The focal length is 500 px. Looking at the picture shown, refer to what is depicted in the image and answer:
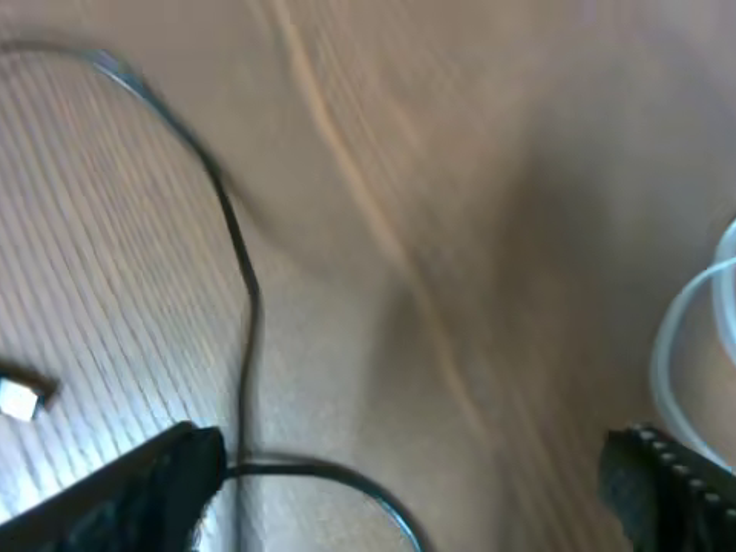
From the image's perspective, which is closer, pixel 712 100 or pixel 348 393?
pixel 348 393

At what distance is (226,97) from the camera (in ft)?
0.816

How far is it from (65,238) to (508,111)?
22.3 centimetres

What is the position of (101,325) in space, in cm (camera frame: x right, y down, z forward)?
(-11.2, 2.1, 22.3)

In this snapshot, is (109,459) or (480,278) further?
(480,278)

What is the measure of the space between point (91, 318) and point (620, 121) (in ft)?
0.941

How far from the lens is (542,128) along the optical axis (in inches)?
10.45

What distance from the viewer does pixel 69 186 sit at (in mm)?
233

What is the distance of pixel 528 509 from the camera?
226 mm

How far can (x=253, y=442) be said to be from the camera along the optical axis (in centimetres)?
22.0

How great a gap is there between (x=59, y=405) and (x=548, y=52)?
0.298 m

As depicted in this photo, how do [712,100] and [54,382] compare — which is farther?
[712,100]

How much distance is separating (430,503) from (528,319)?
0.099 m

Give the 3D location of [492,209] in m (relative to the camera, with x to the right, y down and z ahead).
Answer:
(0.065, -0.035, 0.253)

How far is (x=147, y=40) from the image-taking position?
0.250 m

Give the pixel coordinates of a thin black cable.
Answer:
[250,281]

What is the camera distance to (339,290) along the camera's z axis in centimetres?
23.7

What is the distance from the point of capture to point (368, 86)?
25.8 centimetres
